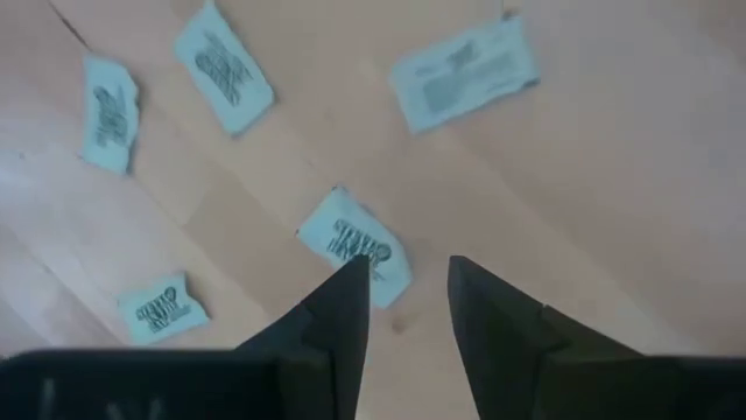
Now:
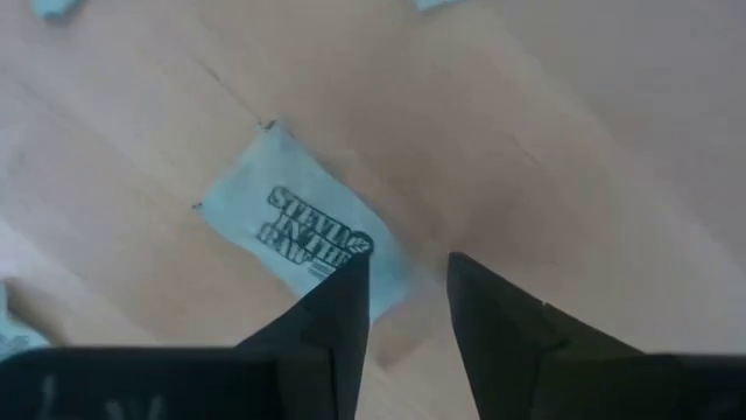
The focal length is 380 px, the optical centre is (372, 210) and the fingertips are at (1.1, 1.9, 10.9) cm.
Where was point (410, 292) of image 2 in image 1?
[415, 281]
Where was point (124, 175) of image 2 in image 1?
[258, 215]
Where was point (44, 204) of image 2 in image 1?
[211, 230]
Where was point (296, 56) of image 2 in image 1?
[352, 154]
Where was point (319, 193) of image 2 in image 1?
[362, 223]
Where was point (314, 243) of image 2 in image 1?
[358, 251]
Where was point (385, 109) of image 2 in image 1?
[397, 180]
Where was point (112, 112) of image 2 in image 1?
[256, 181]
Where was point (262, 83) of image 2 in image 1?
[334, 166]
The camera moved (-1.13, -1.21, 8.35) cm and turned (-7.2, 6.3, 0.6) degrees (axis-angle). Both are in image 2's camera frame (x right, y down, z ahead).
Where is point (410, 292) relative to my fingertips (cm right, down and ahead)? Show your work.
Same point in image 1: (415, 281)
Lens distortion: small
Without the rotation = (415, 281) rotated by (7.2, -6.3, -0.6) degrees = (373, 232)
Shift in y = 232 - 292 = -60 px
Pixels from centre = 232 - 210 = 22 px
Depth = (focal length × move down - pixels from centre × move ahead) / shift = (380 × (-1.21) - 22 × 8.35) / (-60) = (-459.8 - 183.7) / (-60) = -643.5 / (-60) = 10.7 cm
Right of the camera = (x - centre x) × depth / focal length = (410 - 372) × 10.7 / 380 = 1.1 cm
Down from the camera = (y - centre y) × depth / focal length = (292 - 210) × 10.7 / 380 = 2.3 cm
Offset = (right, down, depth) - fingertips = (1.1, 2.3, 10.7) - (1.1, 1.9, 10.9) = (0.0, 0.4, -0.2) cm
Would the fingertips close on that exact spot? yes
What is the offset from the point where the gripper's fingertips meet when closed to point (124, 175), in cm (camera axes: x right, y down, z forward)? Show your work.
Same point in image 1: (258, 215)
Lens distortion: small
Without the rotation = (258, 215) rotated by (7.2, -6.3, -0.6) degrees = (210, 168)
Shift in x = 210 - 124 = 86 px
Pixels from centre = 210 - 372 = -162 px
Depth = (focal length × move right - pixels from centre × move ahead) / shift = (380 × (-1.13) - (-162) × 8.35) / 86 = (-429.4 - (-1352.7)) / 86 = 923.3 / 86 = 10.7 cm
Right of the camera = (x - centre x) × depth / focal length = (124 - 372) × 10.7 / 380 = -7.0 cm
Down from the camera = (y - centre y) × depth / focal length = (175 - 210) × 10.7 / 380 = -1.0 cm
Offset = (right, down, depth) - fingertips = (-7.0, -1.0, 10.7) - (1.1, 1.9, 10.9) = (-8.1, -2.9, -0.2) cm
Would the fingertips close on that exact spot? no
